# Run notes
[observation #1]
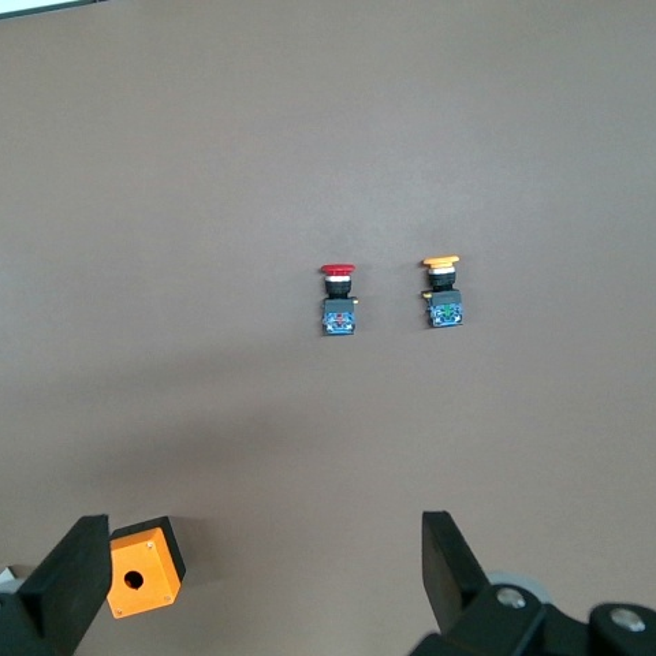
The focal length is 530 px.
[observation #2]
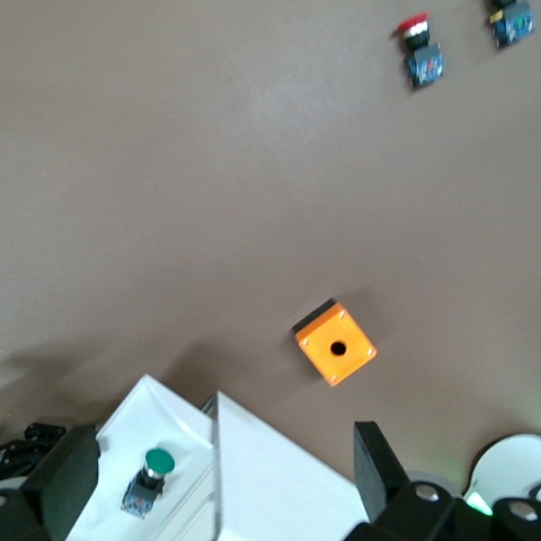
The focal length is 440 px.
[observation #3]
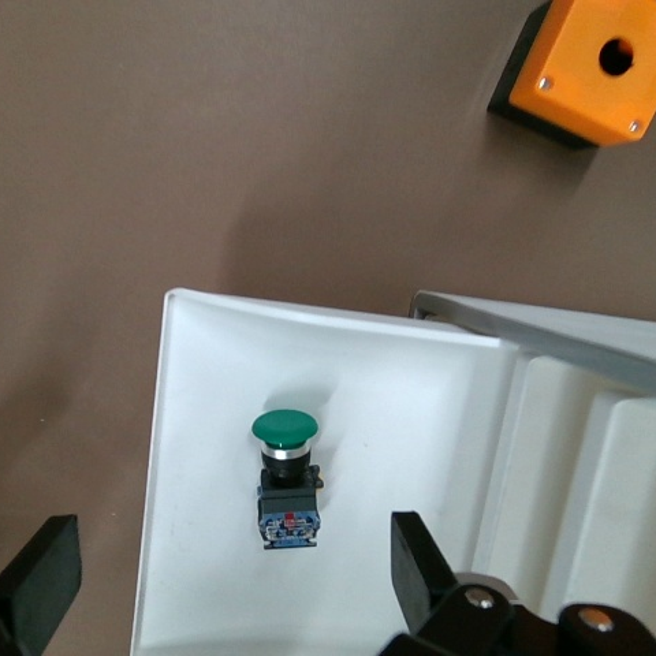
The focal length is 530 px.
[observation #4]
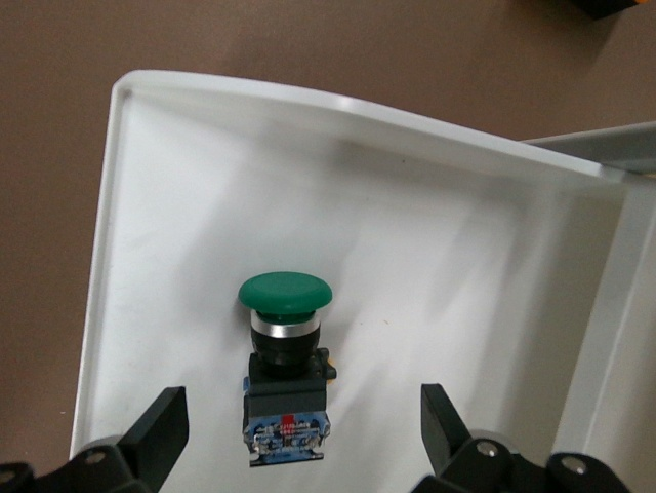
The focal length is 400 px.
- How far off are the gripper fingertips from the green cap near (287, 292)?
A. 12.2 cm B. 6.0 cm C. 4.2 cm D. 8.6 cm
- C
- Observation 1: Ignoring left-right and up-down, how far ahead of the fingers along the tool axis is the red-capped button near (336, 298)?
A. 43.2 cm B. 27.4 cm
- A
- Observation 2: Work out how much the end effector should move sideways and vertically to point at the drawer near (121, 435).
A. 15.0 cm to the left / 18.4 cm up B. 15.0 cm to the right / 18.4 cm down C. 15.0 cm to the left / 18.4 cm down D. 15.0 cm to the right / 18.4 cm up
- C
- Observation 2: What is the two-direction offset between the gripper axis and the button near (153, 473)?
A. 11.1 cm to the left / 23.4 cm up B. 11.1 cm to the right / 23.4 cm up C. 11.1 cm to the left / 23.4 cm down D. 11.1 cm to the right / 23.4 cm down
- C
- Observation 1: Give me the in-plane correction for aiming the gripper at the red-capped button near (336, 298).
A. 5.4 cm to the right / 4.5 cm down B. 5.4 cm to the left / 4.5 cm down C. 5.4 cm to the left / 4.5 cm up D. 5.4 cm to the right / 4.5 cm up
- D
